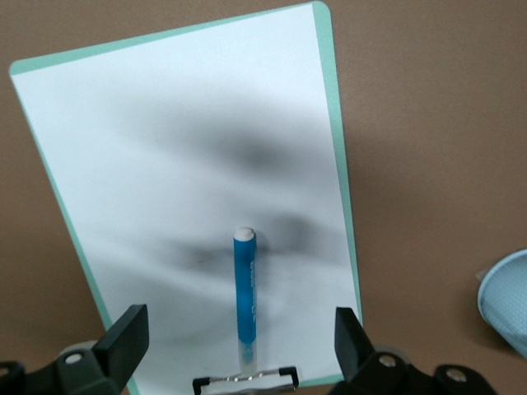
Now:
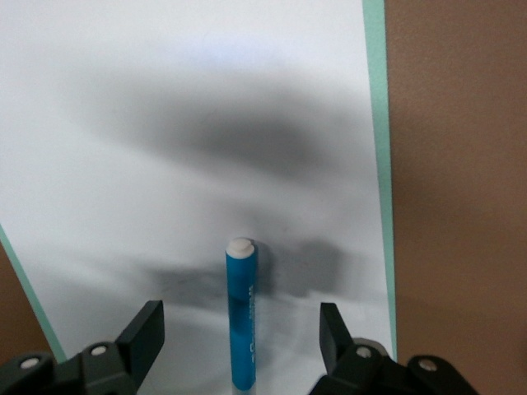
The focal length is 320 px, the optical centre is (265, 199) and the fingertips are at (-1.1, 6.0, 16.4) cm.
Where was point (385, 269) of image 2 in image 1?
[348, 242]
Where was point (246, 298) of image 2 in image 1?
[248, 271]
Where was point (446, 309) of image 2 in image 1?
[396, 271]
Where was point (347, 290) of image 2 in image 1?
[320, 259]
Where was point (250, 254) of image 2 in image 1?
[251, 238]
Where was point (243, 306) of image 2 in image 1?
[246, 277]
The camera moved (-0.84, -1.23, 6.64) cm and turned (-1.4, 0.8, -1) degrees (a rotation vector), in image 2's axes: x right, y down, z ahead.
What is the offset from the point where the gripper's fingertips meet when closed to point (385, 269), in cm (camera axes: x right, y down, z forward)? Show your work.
Same point in image 1: (348, 242)
Lens distortion: small
Without the rotation = (348, 242) rotated by (1.4, -0.8, 1) degrees = (342, 235)
Parallax in x = 342 - 385 = -43 px
Pixels from centre = 342 - 265 = 77 px
Depth = (focal length * move right - pixels from centre * move ahead) / parallax = (320 * (-0.84) - 77 * 6.64) / (-43) = (-268.8 - 511.28) / (-43) = -780.08 / (-43) = 18.1 cm
Right of the camera = (x - centre x) * depth / focal length = (385 - 265) * 18.1 / 320 = 6.8 cm
Down from the camera = (y - centre y) * depth / focal length = (269 - 199) * 18.1 / 320 = 4.0 cm
Offset = (right, down, depth) - fingertips = (6.8, 4.0, 18.1) - (-1.1, 6.0, 16.4) = (7.9, -2.0, 1.7) cm
Between the fingers? no
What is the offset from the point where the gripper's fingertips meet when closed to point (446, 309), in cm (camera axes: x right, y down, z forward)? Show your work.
Same point in image 1: (396, 271)
Lens distortion: small
Without the rotation = (396, 271) rotated by (1.4, -0.8, 1) degrees = (389, 265)
Parallax in x = 389 - 446 = -57 px
Pixels from centre = 389 - 265 = 124 px
Depth = (focal length * move right - pixels from centre * move ahead) / parallax = (320 * (-0.84) - 124 * 6.64) / (-57) = (-268.8 - 823.36) / (-57) = -1092.16 / (-57) = 19.2 cm
Right of the camera ~ 11.0 cm
Down from the camera ~ 6.7 cm
Offset = (right, down, depth) - fingertips = (11.0, 6.7, 19.2) - (-1.1, 6.0, 16.4) = (12.1, 0.7, 2.8) cm
Between the fingers? no
